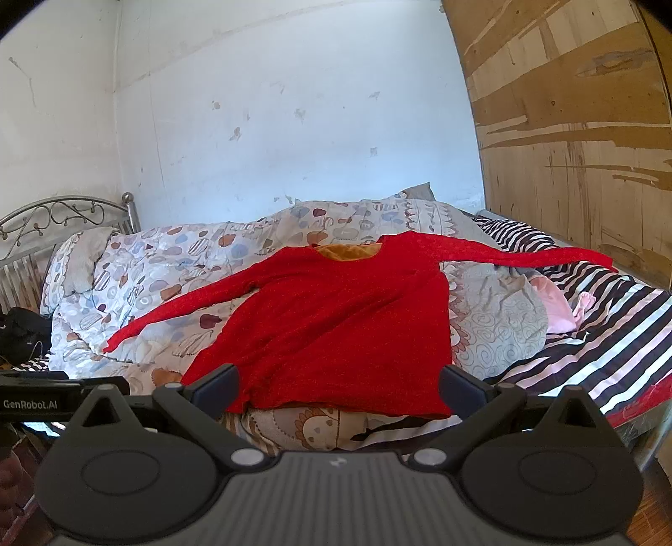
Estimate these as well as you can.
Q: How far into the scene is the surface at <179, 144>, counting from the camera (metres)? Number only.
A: 1.660
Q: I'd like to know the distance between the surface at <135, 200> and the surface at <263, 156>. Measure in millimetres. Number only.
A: 1046
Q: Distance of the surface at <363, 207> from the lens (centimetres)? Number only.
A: 99.4
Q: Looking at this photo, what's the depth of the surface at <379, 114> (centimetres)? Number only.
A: 151.5
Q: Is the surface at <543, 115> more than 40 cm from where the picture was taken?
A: yes
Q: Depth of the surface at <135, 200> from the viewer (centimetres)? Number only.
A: 182.2
